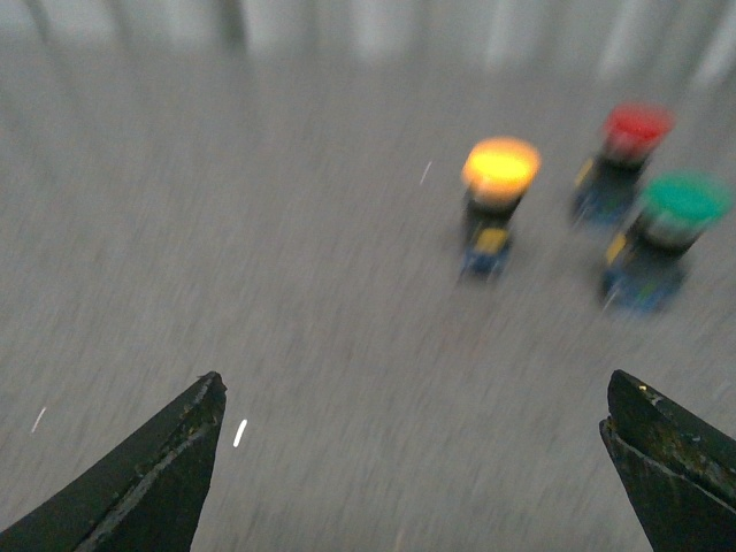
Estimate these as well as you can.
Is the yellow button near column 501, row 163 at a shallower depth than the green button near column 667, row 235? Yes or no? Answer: no
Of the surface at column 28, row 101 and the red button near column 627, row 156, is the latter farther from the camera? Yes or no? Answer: no
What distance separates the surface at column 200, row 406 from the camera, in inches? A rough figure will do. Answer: 3 inches
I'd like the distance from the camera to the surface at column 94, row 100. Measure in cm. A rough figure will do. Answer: 50 centimetres
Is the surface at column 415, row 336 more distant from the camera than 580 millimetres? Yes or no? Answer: no
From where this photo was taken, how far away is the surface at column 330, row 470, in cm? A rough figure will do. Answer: 20 centimetres
